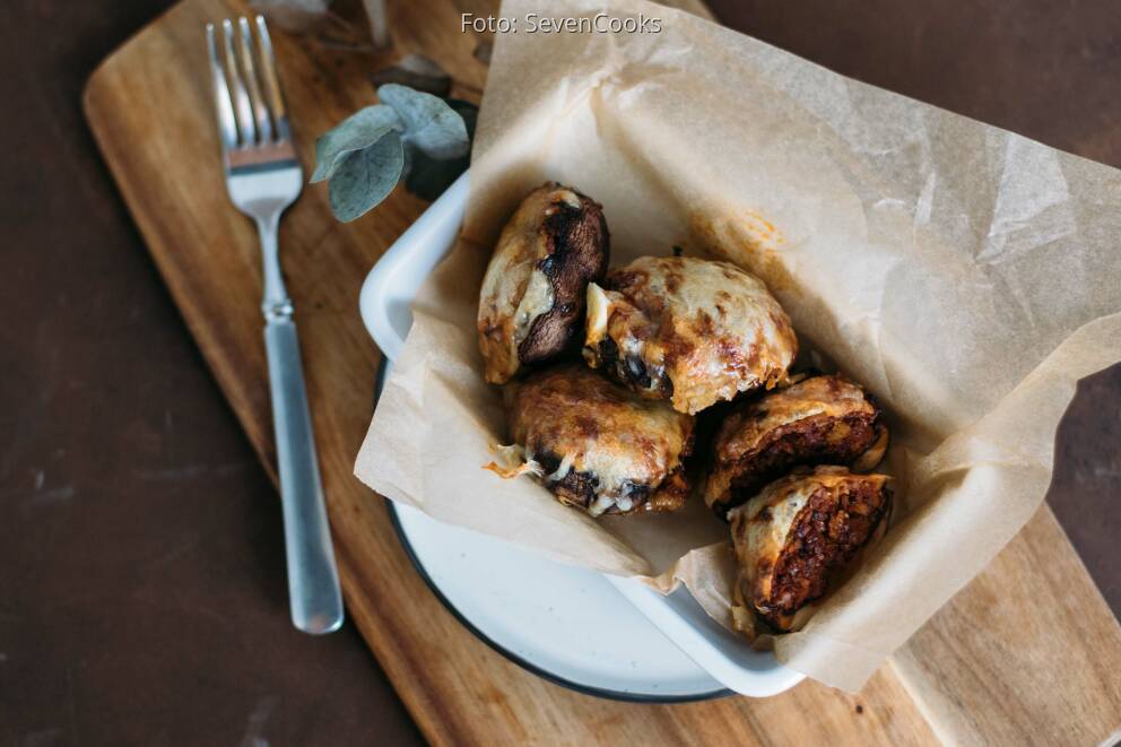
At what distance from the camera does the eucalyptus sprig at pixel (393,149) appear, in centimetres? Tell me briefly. I'd estimate 43.7 centimeters.
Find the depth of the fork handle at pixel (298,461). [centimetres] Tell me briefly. Close to 49.1 centimeters.
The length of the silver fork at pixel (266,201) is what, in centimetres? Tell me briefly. About 20.4 centimeters.
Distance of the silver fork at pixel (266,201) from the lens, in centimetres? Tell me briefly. Approximately 50.3 centimeters.
